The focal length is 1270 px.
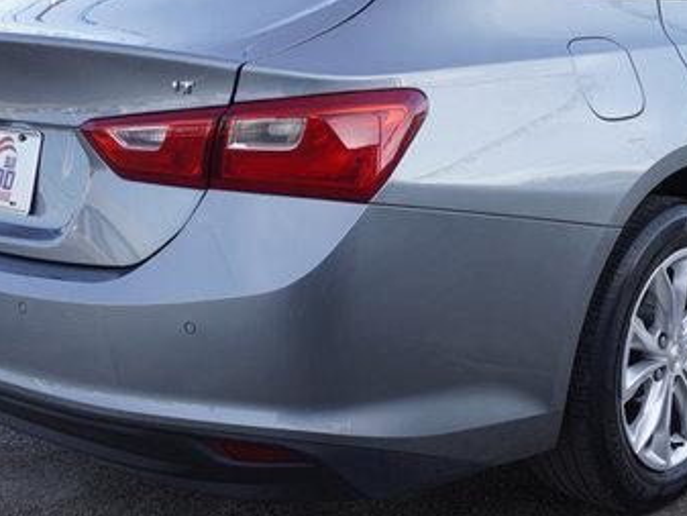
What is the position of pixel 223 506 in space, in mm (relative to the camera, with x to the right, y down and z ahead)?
(-289, 602, 3144)

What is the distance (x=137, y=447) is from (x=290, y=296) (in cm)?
45

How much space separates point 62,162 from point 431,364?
2.62 feet

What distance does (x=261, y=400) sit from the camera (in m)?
2.28

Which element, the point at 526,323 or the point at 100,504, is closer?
the point at 526,323

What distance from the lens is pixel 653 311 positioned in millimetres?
2840

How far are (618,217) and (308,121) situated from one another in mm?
740

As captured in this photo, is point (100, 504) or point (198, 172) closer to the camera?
point (198, 172)

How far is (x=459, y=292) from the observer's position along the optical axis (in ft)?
7.75

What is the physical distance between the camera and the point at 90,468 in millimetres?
3396

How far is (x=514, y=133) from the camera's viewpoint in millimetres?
2424

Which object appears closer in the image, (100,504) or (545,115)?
(545,115)

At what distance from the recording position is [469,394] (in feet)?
8.00

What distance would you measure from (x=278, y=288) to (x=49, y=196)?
552 mm

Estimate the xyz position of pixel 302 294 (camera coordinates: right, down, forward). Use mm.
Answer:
(-69, 63, 2214)

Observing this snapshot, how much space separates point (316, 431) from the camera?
7.53 ft

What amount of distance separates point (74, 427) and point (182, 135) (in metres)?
0.61

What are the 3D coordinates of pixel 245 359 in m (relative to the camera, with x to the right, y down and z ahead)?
(-0.17, 0.18, 2.26)

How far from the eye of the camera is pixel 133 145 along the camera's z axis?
233cm

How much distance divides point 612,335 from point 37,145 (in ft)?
4.00

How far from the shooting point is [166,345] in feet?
7.54
